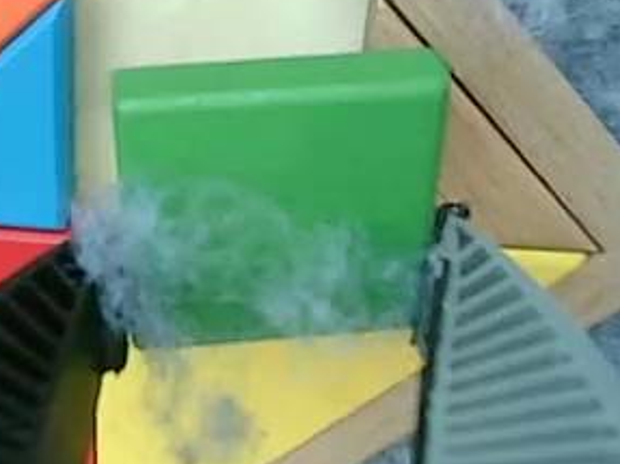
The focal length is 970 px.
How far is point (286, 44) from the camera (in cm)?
13.0
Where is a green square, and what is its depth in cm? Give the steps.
Pixel: (288, 171)
Opposite edges: (157, 206), (435, 186)
Size in the image = √((435 − 157)² + (206 − 186)²) = 279 px
Physical size ≈ 3.0 cm
Distance = focal length × physical size ÷ size in the image = 970 × 3.0 ÷ 279 = 10.4 cm
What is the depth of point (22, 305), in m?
0.110
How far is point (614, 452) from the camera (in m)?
0.080
